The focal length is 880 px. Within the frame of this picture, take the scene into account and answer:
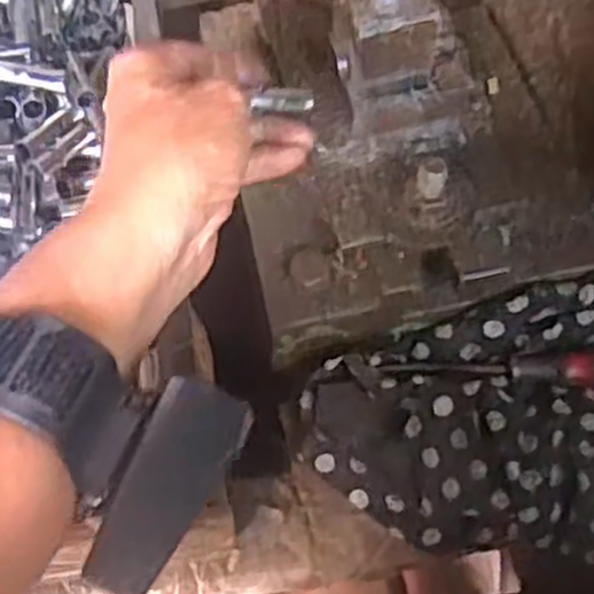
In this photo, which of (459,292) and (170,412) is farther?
(459,292)

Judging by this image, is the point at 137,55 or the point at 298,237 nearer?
the point at 137,55

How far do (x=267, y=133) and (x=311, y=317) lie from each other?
88 millimetres

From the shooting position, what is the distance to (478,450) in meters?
0.404

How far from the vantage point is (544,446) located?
1.319 feet

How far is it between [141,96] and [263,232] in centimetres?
12.6

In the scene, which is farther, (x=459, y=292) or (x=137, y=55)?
(x=459, y=292)

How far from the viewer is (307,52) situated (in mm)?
446

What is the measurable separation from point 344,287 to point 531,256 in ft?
0.299

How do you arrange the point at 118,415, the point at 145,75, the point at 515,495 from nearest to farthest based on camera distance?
the point at 118,415 → the point at 145,75 → the point at 515,495

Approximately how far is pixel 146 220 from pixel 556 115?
0.255 metres

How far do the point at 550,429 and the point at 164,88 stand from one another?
0.748ft

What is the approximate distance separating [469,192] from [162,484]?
0.694 ft

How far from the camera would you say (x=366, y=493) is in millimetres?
403

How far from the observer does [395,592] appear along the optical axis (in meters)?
0.701

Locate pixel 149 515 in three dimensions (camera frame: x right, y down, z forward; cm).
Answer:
(-4.6, 6.8, 27.5)

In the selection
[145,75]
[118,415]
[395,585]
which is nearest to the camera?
[118,415]

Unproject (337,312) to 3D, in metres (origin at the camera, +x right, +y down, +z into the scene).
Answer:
(0.019, 0.007, 0.413)

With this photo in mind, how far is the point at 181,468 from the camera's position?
11.03 inches

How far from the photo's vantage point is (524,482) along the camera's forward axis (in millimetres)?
398

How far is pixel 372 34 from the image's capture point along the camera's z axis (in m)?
0.370

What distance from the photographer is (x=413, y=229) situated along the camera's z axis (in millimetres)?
404

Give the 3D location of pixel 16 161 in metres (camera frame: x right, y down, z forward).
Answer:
(-0.137, -0.067, 0.418)
